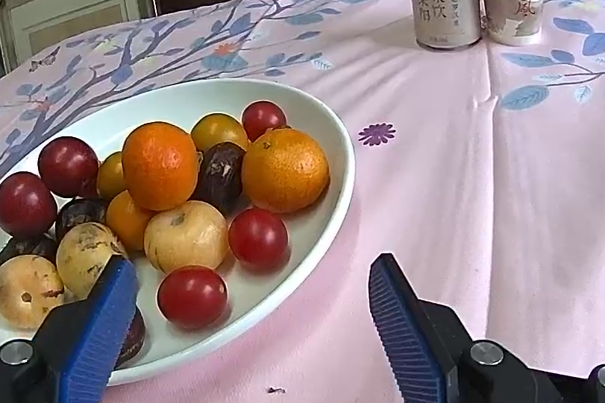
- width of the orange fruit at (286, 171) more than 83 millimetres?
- No.
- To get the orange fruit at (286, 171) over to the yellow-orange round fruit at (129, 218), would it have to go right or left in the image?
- Left.
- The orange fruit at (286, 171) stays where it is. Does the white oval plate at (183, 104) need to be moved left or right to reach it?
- Right.
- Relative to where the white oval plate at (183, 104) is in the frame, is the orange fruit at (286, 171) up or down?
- Down.
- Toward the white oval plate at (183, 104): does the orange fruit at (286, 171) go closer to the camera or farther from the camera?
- Farther.
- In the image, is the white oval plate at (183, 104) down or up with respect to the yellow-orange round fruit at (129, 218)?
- Up.
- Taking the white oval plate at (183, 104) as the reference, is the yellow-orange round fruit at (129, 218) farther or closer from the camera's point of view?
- Closer.
